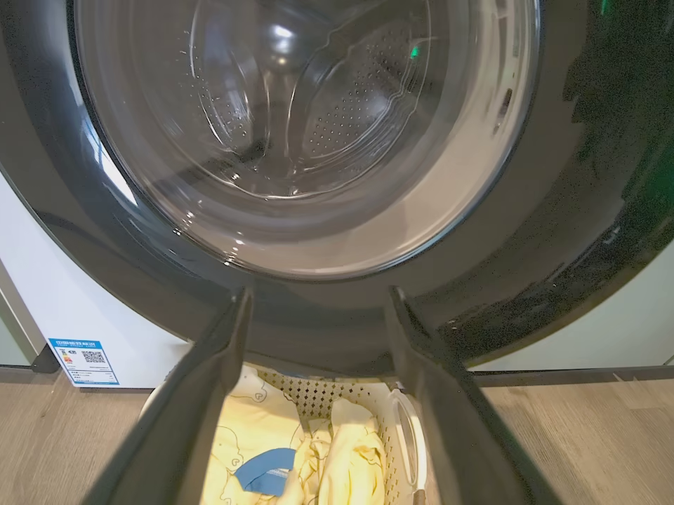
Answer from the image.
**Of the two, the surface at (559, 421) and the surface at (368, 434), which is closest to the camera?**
the surface at (368, 434)

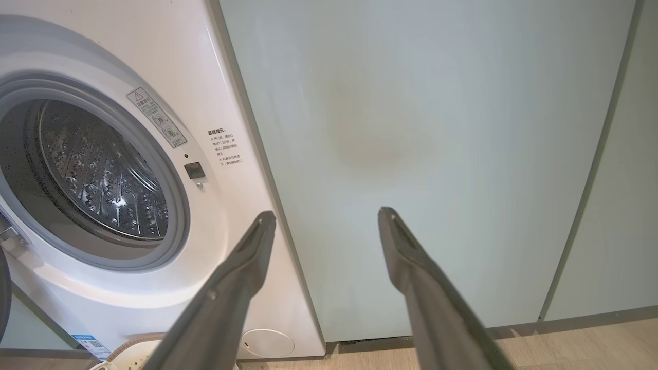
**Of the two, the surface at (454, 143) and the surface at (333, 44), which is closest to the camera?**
the surface at (333, 44)

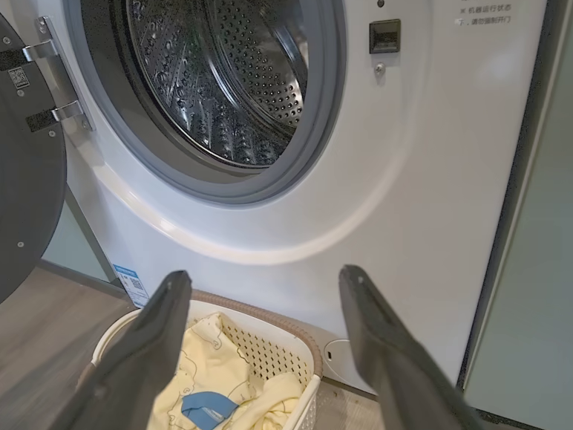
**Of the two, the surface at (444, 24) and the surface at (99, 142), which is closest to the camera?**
the surface at (444, 24)

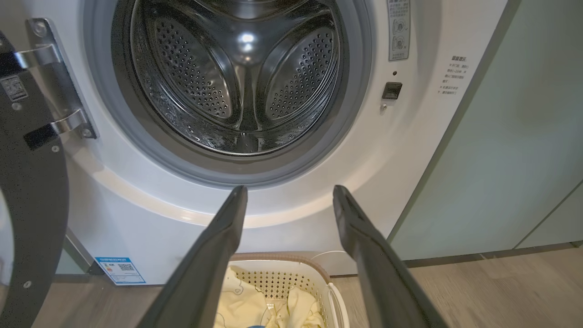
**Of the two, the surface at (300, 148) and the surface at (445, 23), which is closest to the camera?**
the surface at (445, 23)

